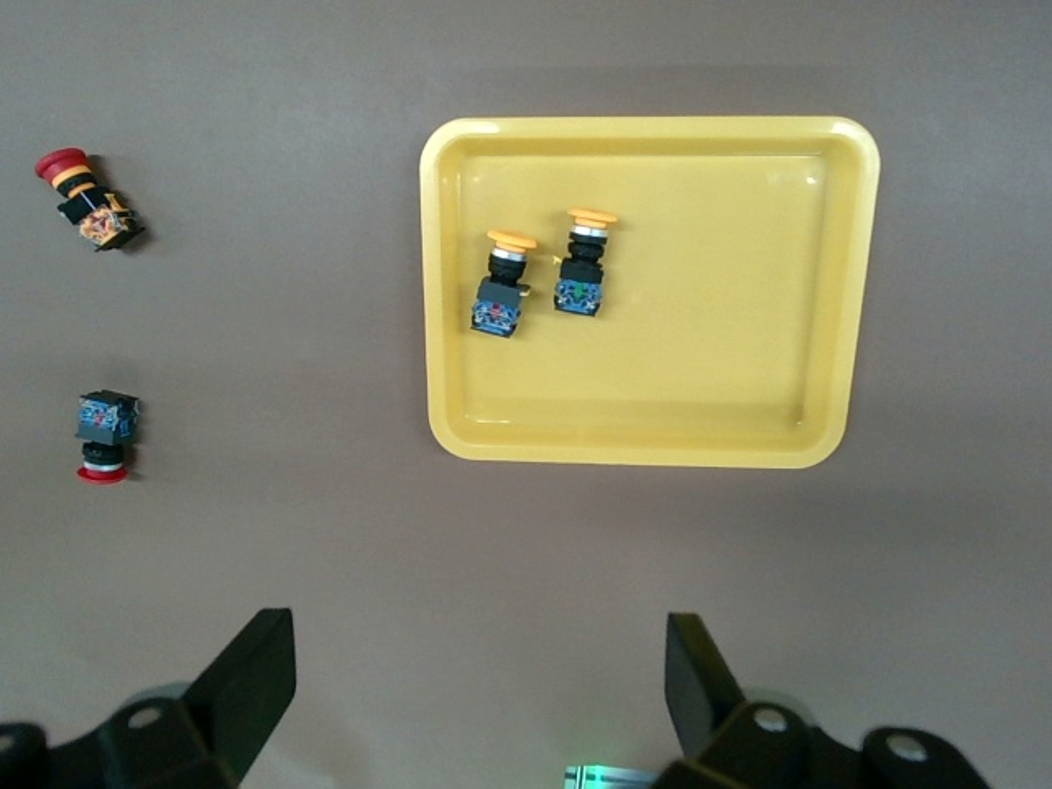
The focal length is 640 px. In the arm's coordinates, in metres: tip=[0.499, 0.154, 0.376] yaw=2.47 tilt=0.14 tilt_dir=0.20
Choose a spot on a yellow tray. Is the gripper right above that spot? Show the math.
Yellow tray: at (714, 360)
Where the gripper would land: (554, 365)
Error right in the image ≈ 0.132 m
Error up in the image ≈ 0.005 m
Image right, in the arm's axes = (cos(yaw), sin(yaw)) = (cos(2.47), sin(2.47)) = (-0.783, 0.622)
Image up, in the arm's axes = (-sin(yaw), cos(yaw)) = (-0.622, -0.783)
Move = error right · image right + error up · image up = 0.132 · (-0.783, 0.622) + 0.005 · (-0.622, -0.783) = (-0.106, 0.078) m
New position = tip + move = (0.499, 0.154) + (-0.106, 0.078) = (0.393, 0.232) m
Distance to move = √((-0.106)² + 0.078²) = 0.132 m
Lined up (within 0.02 m)? 0.132 ≥ 0.02, so no
